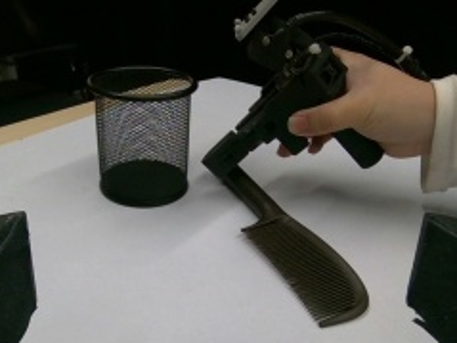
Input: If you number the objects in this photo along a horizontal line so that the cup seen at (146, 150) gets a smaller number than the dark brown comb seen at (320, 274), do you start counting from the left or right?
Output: left
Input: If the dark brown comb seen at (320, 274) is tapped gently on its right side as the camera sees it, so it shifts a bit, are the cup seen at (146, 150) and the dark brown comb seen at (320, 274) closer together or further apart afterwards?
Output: closer together
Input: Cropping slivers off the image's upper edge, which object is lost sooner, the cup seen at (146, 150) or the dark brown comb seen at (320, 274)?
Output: the cup
